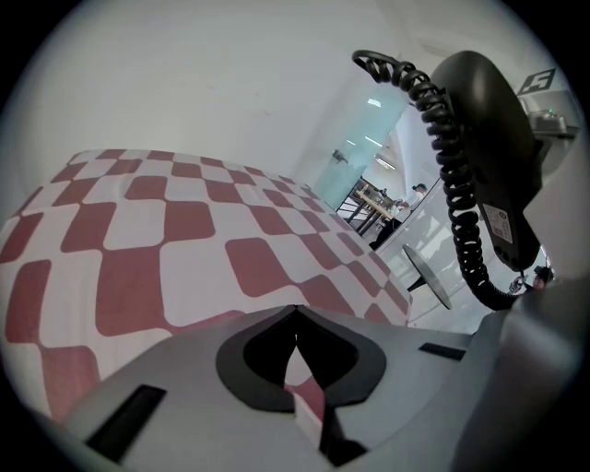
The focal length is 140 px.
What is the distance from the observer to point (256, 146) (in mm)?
880

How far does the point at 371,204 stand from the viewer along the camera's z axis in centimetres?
232.4

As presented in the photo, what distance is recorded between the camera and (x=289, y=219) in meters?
0.292

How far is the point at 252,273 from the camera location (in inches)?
6.16

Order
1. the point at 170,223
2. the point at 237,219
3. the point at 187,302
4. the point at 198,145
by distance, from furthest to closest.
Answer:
the point at 198,145, the point at 237,219, the point at 170,223, the point at 187,302

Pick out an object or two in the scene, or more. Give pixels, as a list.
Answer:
- black coiled cord (458,184)

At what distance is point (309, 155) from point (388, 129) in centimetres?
129.6

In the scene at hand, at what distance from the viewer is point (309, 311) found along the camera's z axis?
9.4 centimetres

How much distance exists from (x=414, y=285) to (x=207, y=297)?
5.635 feet

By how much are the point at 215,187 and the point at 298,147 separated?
108.0 cm

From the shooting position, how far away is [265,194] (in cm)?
33.2

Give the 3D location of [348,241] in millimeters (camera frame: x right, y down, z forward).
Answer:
(151, 14, 367)

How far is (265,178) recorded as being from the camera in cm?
42.3

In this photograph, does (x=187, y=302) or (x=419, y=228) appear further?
(x=419, y=228)

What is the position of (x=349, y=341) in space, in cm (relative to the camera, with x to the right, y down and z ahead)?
(2.9, 5.3, 5.9)

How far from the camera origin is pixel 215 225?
18.1cm

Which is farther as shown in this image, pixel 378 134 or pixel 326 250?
pixel 378 134

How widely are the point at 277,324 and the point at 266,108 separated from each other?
1.103 meters
